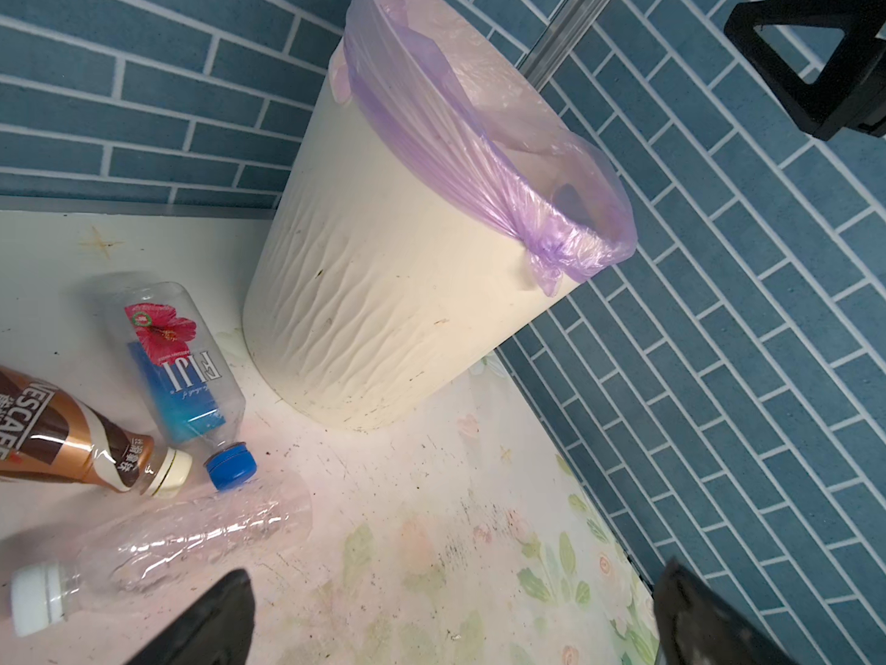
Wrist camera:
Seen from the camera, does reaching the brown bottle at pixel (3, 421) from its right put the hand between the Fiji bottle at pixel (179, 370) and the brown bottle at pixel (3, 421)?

Yes

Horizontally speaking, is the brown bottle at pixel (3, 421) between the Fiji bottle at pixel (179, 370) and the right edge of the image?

No

